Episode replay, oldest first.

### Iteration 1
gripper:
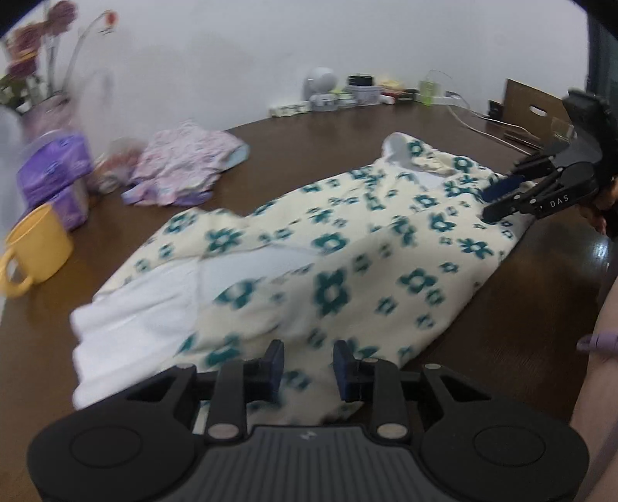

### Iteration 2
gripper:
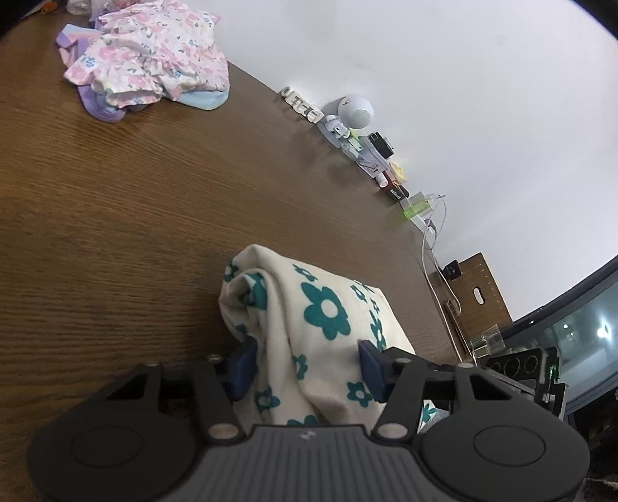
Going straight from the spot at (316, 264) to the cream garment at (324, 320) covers 5.8 inches.
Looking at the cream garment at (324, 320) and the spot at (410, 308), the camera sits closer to the cream garment at (324, 320).
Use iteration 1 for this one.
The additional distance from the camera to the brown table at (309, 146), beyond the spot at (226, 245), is 8.7 inches.
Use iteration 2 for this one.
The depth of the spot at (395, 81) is 21.9 inches.
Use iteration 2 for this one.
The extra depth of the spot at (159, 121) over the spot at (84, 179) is 2.9 inches.
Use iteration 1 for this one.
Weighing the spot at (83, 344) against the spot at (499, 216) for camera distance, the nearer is the spot at (83, 344).
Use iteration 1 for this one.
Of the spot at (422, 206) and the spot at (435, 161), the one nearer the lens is the spot at (422, 206).
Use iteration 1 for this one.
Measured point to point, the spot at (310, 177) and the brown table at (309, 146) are 5.3 inches apart.
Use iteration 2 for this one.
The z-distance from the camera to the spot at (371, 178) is 29.9 inches.
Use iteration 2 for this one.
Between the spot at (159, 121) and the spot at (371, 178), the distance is 25.8 inches.
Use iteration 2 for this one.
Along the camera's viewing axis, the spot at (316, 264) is 11.2 inches out.
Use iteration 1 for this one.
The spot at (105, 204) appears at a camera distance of 15.8 inches.
